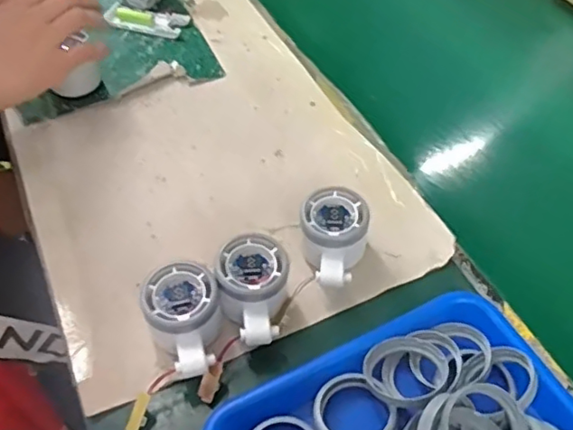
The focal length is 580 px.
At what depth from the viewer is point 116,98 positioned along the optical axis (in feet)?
2.07

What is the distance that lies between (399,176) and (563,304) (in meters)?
0.25

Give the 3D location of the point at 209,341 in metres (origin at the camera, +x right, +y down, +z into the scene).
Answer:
(-0.060, 0.097, 0.450)

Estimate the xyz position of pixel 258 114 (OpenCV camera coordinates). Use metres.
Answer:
(-0.031, -0.108, 0.626)

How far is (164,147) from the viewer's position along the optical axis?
58.7 cm

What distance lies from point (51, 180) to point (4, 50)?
0.396ft

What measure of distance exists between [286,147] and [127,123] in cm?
17.0

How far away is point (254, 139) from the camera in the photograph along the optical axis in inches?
23.62

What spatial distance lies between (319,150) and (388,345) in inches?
8.99

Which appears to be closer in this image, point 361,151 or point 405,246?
point 405,246

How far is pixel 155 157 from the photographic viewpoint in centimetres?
58.0

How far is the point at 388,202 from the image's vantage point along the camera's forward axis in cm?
53.9

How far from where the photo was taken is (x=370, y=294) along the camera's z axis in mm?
491

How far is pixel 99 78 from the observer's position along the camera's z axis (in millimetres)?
654

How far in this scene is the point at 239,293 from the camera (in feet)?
1.43

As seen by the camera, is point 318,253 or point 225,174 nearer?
point 318,253

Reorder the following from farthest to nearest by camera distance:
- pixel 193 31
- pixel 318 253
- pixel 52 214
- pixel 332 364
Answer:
pixel 193 31
pixel 52 214
pixel 318 253
pixel 332 364

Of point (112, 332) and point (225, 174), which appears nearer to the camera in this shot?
point (112, 332)

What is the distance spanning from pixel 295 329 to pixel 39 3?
1.219 ft

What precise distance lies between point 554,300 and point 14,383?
817 millimetres

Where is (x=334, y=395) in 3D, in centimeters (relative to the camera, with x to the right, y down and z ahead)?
(3.5, 13.0, 42.2)

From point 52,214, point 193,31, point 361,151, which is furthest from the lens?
point 193,31

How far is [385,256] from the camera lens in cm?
50.9
